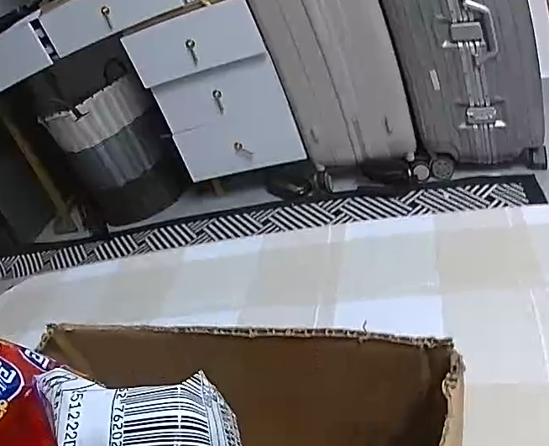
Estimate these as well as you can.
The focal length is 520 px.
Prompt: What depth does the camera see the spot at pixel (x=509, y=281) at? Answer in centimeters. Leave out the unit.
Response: 34.1

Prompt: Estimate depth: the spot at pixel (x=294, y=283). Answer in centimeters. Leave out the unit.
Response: 40.0

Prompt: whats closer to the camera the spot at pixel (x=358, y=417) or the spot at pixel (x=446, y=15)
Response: spot at pixel (x=358, y=417)

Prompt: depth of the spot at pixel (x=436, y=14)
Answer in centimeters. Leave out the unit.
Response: 117.9

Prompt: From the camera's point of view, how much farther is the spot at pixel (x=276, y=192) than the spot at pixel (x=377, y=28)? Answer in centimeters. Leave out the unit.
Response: 36.4

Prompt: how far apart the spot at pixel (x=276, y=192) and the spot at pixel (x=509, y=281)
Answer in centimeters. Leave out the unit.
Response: 128.7

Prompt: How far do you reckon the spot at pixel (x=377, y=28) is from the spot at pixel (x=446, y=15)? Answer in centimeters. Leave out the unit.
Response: 18.2

